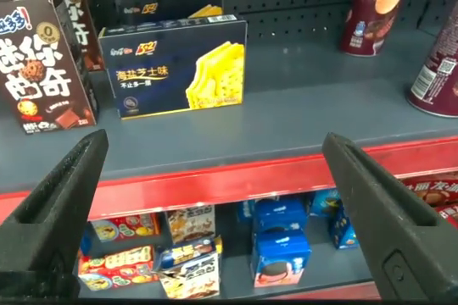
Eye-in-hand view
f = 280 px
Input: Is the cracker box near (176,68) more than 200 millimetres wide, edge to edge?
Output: no
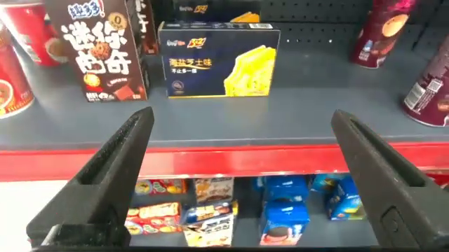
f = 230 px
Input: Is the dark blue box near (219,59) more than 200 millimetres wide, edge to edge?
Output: no
